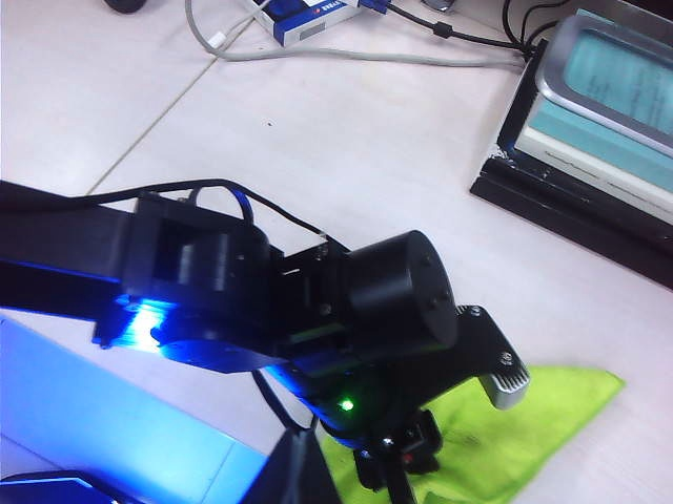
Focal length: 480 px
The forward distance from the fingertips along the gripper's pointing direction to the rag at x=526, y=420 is 20.5 cm.
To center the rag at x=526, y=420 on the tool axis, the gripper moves 15.6 cm to the right and 24.5 cm down.
